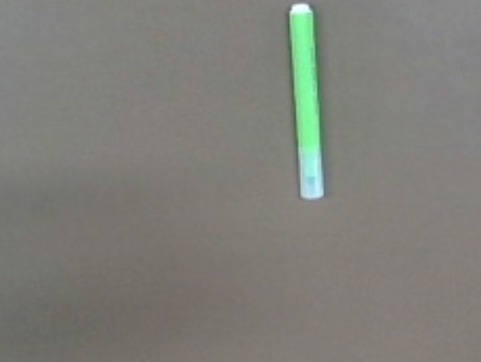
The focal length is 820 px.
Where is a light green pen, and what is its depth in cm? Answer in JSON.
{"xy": [303, 17], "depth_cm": 54.6}
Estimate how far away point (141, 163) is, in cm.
57.4
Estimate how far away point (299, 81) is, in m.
0.555
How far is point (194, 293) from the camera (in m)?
0.587
